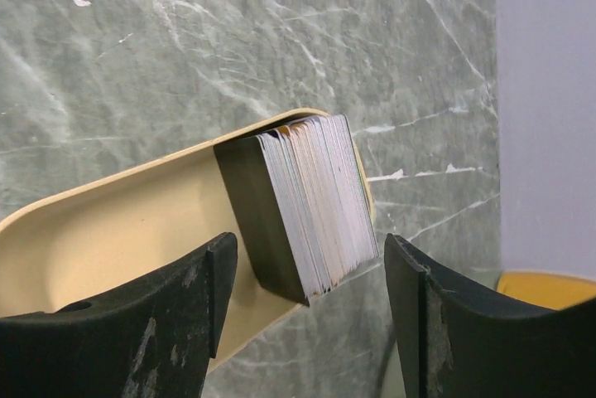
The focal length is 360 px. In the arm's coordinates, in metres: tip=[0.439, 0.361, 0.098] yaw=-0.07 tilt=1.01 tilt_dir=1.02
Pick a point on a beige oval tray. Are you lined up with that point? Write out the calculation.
Beige oval tray: at (98, 234)
Where the gripper would land if it went straight down: (249, 229)
Gap right in the image ≈ -0.069 m
Gap up in the image ≈ -0.001 m
Image right, in the arm's axes = (cos(yaw), sin(yaw)) = (cos(-0.07), sin(-0.07)) = (0.998, -0.070)
Image up, in the arm's axes = (-sin(yaw), cos(yaw)) = (0.070, 0.998)
Move = gap right · image right + gap up · image up = -0.069 · (0.998, -0.070) + (-0.001) · (0.070, 0.998) = (-0.069, 0.004) m
Goal = tip + move = (0.439, 0.361) + (-0.069, 0.004) = (0.370, 0.365) m
Length of the move = √((-0.069)² + 0.004²) = 0.069 m
Lined up (within 0.02 m)? 0.069 ≥ 0.02, so no
